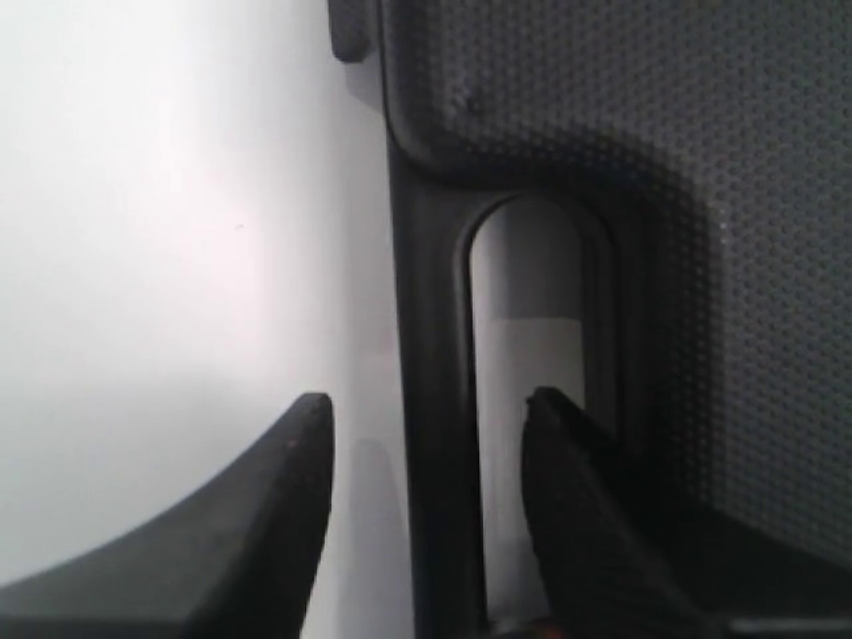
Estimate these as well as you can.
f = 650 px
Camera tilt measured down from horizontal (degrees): 81°
